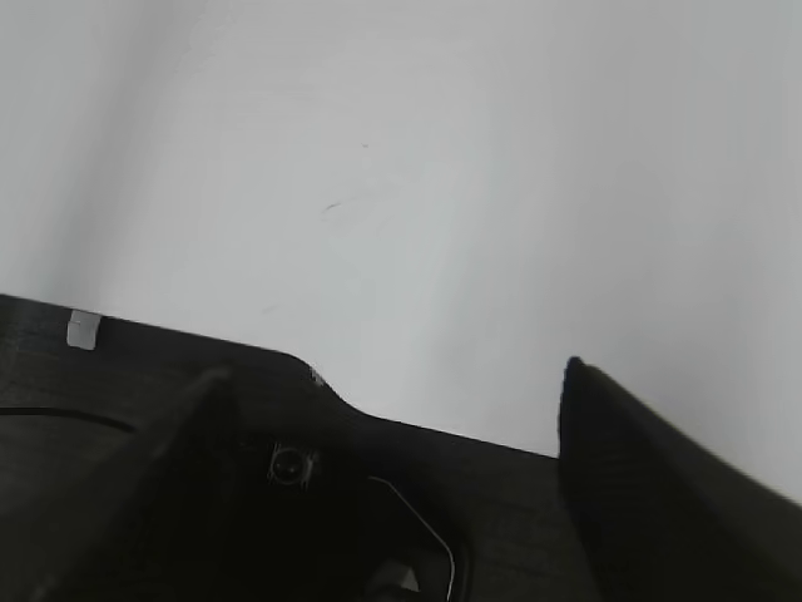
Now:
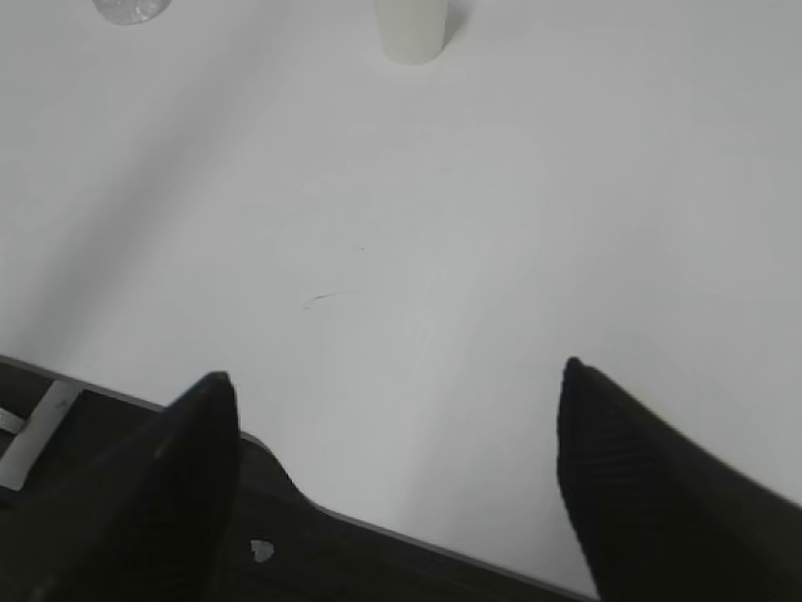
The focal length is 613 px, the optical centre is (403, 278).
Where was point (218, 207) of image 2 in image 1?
[221, 116]
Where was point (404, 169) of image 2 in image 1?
[411, 45]
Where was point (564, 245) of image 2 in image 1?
[593, 120]
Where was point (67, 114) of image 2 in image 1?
[38, 19]
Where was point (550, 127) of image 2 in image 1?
out of view
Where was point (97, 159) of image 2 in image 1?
[83, 73]
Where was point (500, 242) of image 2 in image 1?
[524, 125]
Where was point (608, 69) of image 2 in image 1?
out of view
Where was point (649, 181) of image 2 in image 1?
[690, 27]
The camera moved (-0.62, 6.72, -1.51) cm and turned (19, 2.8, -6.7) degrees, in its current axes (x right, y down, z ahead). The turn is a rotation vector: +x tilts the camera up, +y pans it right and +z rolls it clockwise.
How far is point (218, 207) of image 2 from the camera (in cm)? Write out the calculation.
Match in image 1: (221, 116)
Lens distortion: small
With the camera's turn undone = (221, 116) rotated by (-19, -2.8, 6.7) degrees = (203, 300)
Parallax in y = 300 - 207 = 93 px
Pixels from centre = 300 - 278 = 22 px
Depth = (focal length · move down - pixels from centre · move ahead) / parallax = (613 · 6.72 - 22 · (-1.51)) / 93 = (4119.36 - (-33.22)) / 93 = 4152.58 / 93 = 44.7 cm
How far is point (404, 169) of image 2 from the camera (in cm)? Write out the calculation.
Match in image 1: (411, 45)
Lens distortion: small
With the camera's turn undone = (411, 45) rotated by (-19, -2.8, 6.7) degrees = (395, 259)
Parallax in y = 259 - 169 = 90 px
Pixels from centre = 259 - 278 = -19 px
Depth = (focal length · move down - pixels from centre · move ahead) / parallax = (613 · 6.72 - (-19) · (-1.51)) / 90 = (4119.36 - 28.69) / 90 = 4090.67 / 90 = 45.5 cm
